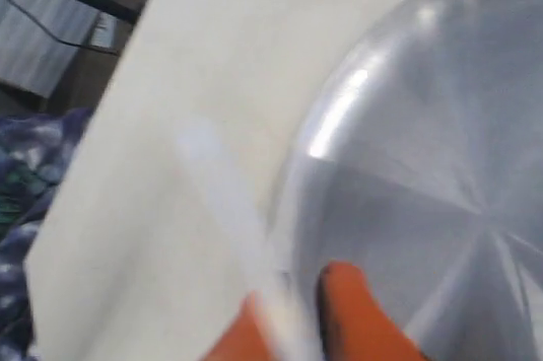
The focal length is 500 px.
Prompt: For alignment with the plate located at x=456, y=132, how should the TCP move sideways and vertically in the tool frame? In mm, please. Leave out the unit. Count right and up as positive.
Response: (73, 8)

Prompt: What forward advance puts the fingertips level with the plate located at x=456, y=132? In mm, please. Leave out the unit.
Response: 128

